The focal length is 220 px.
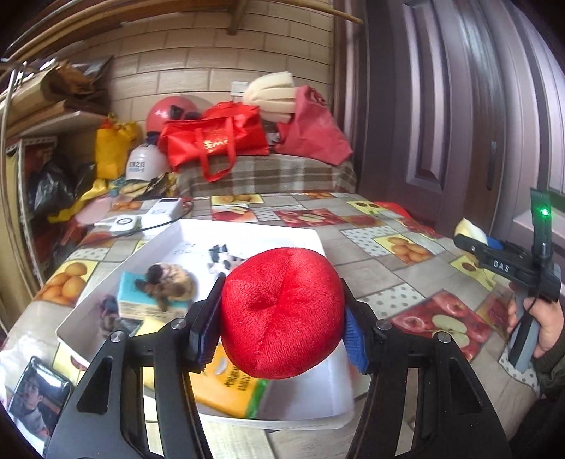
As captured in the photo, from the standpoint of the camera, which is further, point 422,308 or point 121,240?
point 121,240

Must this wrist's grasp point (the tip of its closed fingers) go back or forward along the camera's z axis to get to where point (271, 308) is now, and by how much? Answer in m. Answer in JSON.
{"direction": "back", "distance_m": 0.042}

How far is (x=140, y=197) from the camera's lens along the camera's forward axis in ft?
2.27

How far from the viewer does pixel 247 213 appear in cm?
54.1

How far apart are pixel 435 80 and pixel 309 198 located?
770 millimetres

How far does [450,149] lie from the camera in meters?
0.59

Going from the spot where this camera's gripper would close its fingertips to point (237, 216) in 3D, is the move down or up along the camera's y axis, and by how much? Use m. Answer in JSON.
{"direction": "up", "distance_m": 0.069}

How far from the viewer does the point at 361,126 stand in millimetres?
857

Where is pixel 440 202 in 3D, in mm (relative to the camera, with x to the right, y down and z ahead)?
(635, -111, 682)

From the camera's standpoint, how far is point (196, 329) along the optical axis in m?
0.07

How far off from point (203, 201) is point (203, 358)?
1.971 feet

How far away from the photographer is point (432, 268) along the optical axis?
331 mm

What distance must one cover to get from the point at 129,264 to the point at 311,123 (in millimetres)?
793

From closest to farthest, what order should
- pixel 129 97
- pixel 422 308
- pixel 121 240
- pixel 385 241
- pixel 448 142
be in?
pixel 422 308, pixel 121 240, pixel 385 241, pixel 448 142, pixel 129 97

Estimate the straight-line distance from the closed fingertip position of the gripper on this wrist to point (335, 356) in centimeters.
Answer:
9.4

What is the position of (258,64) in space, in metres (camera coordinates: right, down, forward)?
(-0.112, -0.880, 0.903)

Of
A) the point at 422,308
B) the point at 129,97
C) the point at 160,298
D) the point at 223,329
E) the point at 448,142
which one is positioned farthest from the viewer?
the point at 129,97

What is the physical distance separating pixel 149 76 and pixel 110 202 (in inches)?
26.87

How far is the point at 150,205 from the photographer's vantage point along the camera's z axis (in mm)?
541

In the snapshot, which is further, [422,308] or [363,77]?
[363,77]

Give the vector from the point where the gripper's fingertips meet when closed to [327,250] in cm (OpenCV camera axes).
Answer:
(8.6, 0.0, 25.6)

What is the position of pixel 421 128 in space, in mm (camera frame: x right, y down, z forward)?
(608, -439, 713)

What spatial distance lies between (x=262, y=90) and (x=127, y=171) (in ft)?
2.13

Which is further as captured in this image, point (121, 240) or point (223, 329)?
point (121, 240)

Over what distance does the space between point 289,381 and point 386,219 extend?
0.53m

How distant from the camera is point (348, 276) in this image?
1.025 ft

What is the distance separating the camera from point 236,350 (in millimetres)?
79
